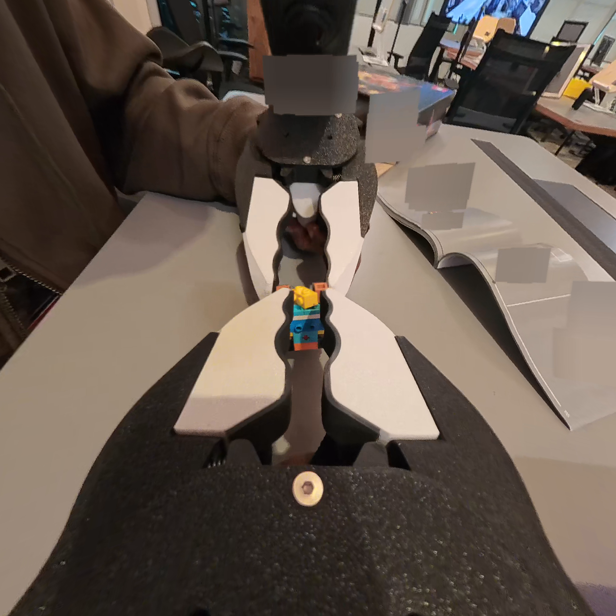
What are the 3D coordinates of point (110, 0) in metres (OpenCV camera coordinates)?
(-1.730, -2.686, 2.260)

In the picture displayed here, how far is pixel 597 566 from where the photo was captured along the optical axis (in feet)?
0.458

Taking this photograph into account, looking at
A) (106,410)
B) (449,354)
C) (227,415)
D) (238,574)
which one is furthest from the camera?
(449,354)

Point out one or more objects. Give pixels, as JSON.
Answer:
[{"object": "open instruction booklet", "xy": [519, 283]}]

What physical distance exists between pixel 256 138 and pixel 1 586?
0.878ft

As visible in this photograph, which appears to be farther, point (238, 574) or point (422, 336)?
point (422, 336)

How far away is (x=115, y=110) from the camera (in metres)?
0.259

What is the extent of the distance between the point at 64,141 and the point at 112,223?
0.075 meters

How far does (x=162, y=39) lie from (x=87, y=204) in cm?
31.8

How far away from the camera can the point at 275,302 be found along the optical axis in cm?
11.3

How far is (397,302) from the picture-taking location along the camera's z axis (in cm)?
24.5

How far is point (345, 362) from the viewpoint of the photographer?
84mm

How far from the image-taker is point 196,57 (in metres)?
0.378

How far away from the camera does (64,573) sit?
0.042 m

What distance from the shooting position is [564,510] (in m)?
0.154

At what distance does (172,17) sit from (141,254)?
195.4 cm

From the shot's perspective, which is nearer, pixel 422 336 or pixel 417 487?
pixel 417 487

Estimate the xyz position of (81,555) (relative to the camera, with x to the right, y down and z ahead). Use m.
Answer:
(-0.039, 0.042, 0.044)
